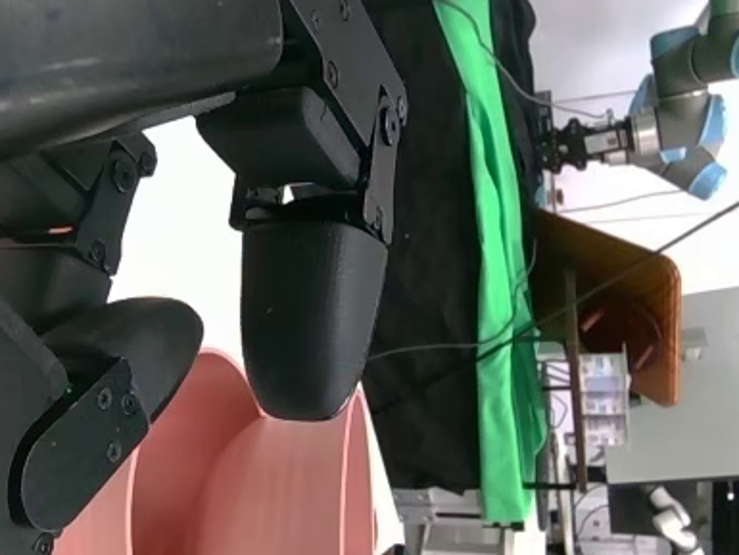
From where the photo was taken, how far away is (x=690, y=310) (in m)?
1.752

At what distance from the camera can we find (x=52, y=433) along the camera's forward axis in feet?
0.296

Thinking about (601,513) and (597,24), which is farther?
(601,513)

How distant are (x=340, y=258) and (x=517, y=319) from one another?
95.8cm

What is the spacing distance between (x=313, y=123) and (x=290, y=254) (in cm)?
2.2

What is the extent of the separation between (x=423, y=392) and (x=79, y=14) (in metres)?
1.005

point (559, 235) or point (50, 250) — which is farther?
point (559, 235)

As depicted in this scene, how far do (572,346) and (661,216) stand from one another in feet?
4.639

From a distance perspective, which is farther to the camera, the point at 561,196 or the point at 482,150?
the point at 561,196

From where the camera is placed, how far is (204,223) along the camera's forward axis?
0.434 metres

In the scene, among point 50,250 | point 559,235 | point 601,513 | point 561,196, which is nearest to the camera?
point 50,250

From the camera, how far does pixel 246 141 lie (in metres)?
0.117

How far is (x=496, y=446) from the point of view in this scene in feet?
3.501

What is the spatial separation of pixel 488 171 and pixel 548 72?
1.236 meters

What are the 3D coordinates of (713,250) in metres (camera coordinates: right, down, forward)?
(1.028, -0.082, 2.387)

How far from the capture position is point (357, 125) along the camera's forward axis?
0.125 m

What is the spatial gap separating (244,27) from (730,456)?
1.523m

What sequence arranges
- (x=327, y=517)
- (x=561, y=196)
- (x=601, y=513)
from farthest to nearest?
(x=601, y=513), (x=561, y=196), (x=327, y=517)

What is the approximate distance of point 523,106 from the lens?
1.280 meters

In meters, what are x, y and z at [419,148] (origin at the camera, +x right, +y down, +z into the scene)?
(0.057, -0.152, 0.905)

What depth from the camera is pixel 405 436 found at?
3.598 ft

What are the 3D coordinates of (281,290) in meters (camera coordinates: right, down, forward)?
(-0.015, 0.002, 0.124)

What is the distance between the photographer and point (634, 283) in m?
1.197
